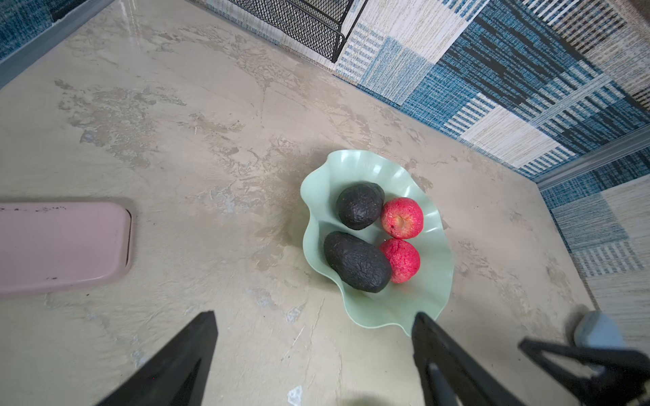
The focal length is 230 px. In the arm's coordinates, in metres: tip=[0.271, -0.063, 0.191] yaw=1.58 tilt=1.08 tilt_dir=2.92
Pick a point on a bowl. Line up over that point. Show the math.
Bowl: pixel (435, 308)
Where the gripper would land: (241, 343)
Error right in the image ≈ 0.210 m
Error up in the image ≈ 0.031 m
Image right, in the arm's axes = (cos(yaw), sin(yaw)) = (cos(1.58), sin(1.58)) = (-0.009, 1.000)
Image up, in the arm's axes = (-sin(yaw), cos(yaw)) = (-1.000, -0.009)
Move = error right × image right + error up × image up = 0.210 × (-0.009, 1.000) + 0.031 × (-1.000, -0.009) = (-0.033, 0.210) m
New position = tip + move = (0.271, -0.063) + (-0.033, 0.210) = (0.238, 0.147) m
Length of the move = √((-0.033)² + 0.210²) = 0.213 m
Lined up to begin with (within 0.02 m)? 0.213 ≥ 0.02, so no
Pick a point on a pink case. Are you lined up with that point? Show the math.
Pink case: pixel (60, 246)
Where the gripper would land: (241, 343)
Error right in the image ≈ -0.159 m
Error up in the image ≈ 0.061 m
Image right, in the arm's axes = (cos(yaw), sin(yaw)) = (cos(1.58), sin(1.58)) = (-0.009, 1.000)
Image up, in the arm's axes = (-sin(yaw), cos(yaw)) = (-1.000, -0.009)
Move = error right × image right + error up × image up = -0.159 × (-0.009, 1.000) + 0.061 × (-1.000, -0.009) = (-0.060, -0.160) m
New position = tip + move = (0.271, -0.063) + (-0.060, -0.160) = (0.211, -0.223) m
Length of the move = √((-0.060)² + (-0.160)²) = 0.171 m
Lined up (within 0.02 m)? 0.171 ≥ 0.02, so no
